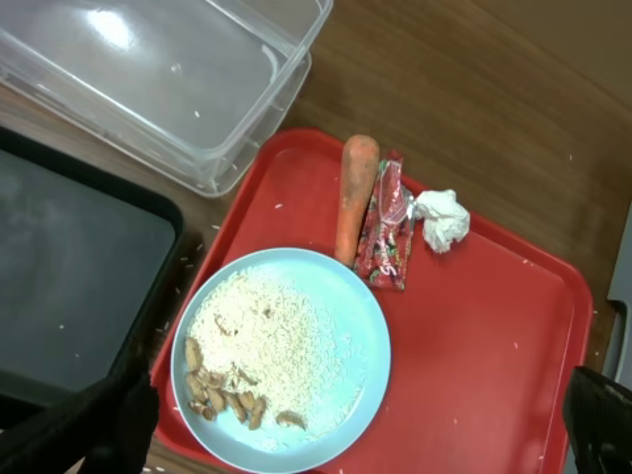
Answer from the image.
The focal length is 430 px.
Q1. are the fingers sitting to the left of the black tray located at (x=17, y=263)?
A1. No.

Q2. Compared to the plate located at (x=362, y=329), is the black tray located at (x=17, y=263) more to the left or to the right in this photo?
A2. Left.

